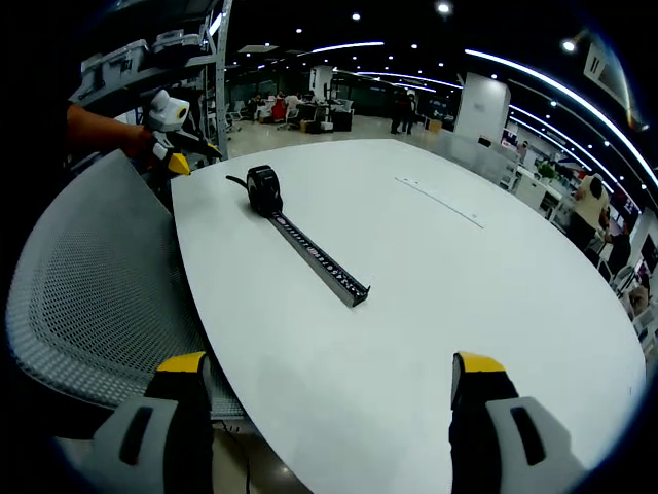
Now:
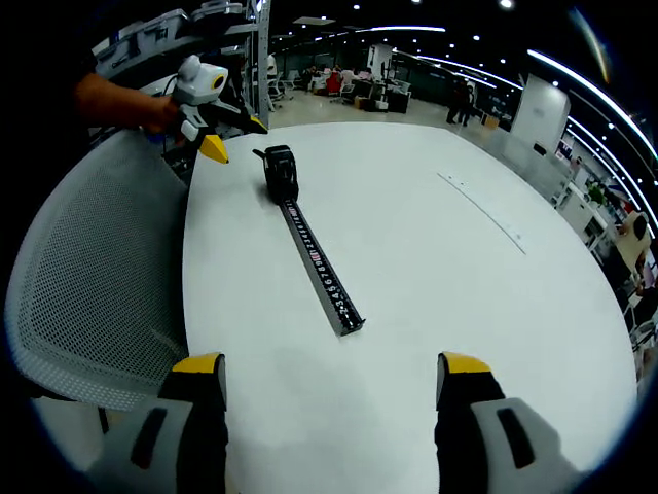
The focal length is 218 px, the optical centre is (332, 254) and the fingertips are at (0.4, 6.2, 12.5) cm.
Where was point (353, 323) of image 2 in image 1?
[359, 292]
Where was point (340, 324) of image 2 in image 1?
[350, 297]
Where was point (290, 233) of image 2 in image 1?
[284, 238]
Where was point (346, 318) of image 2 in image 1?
[353, 291]
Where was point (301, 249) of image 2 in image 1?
[299, 249]
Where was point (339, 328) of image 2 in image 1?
[349, 301]
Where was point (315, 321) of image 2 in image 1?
[325, 303]
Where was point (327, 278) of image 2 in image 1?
[328, 265]
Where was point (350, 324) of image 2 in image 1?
[357, 294]
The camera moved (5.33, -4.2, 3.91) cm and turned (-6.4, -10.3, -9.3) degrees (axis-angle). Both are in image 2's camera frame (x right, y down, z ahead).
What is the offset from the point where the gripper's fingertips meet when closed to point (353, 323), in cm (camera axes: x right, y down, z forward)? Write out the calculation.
Match in image 1: (359, 292)
Lens distortion: small
With the camera's turn undone = (359, 292) rotated by (6.4, 10.3, 9.3) degrees = (395, 275)
Disparity in y = 275 - 323 = -48 px
Pixels from centre = 275 - 254 = 21 px
Depth = (focal length * move down - pixels from centre * move ahead) / disparity = (218 * (-4.2) - 21 * 3.91) / (-48) = (-915.6 - 82.11) / (-48) = -997.71 / (-48) = 20.8 cm
Right of the camera ~ 2.0 cm
Down from the camera ~ 6.8 cm
Offset = (right, down, depth) - fingertips = (2.0, 6.8, 20.8) - (0.4, 6.2, 12.5) = (1.6, 0.6, 8.3) cm
If I closed now, would that point be between the fingertips? no
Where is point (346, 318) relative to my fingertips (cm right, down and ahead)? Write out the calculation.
Match in image 1: (353, 291)
Lens distortion: small
With the camera's turn undone = (353, 291) rotated by (6.4, 10.3, 9.3) degrees = (388, 273)
Disparity in y = 273 - 318 = -45 px
Pixels from centre = 273 - 254 = 19 px
Depth = (focal length * move down - pixels from centre * move ahead) / disparity = (218 * (-4.2) - 19 * 3.91) / (-45) = (-915.6 - 74.29) / (-45) = -989.89 / (-45) = 22.0 cm
Right of the camera ~ 1.5 cm
Down from the camera ~ 6.7 cm
Offset = (right, down, depth) - fingertips = (1.5, 6.7, 22.0) - (0.4, 6.2, 12.5) = (1.1, 0.5, 9.5) cm
If I closed now, would that point be between the fingertips? no
